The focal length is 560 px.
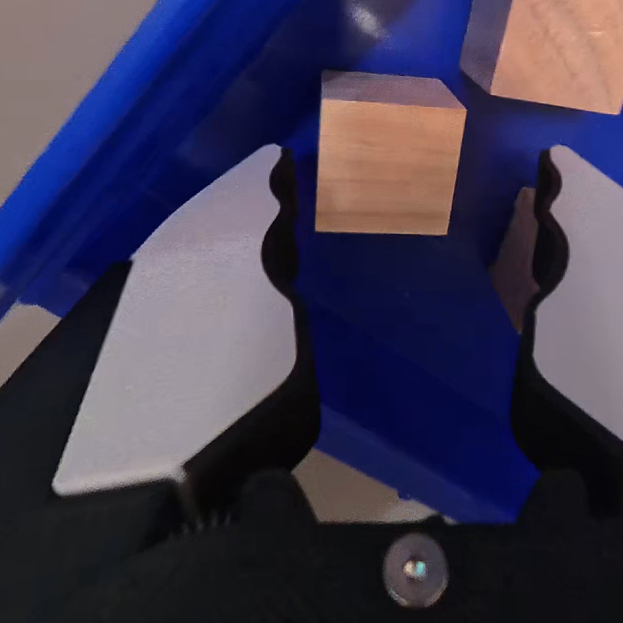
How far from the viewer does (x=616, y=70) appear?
0.13 m

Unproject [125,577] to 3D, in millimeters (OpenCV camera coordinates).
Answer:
(-15, 22, 60)

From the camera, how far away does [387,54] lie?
163 mm

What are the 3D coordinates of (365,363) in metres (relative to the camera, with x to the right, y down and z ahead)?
(0.022, 0.016, 0.213)

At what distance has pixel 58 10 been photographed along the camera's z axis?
0.16 meters

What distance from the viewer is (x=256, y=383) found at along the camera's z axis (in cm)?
7.7

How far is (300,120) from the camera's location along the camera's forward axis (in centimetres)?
17.7

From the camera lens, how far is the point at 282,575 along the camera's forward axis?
57 mm

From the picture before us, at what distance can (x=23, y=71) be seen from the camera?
0.570ft

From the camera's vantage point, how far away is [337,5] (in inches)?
6.09

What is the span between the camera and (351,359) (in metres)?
0.21
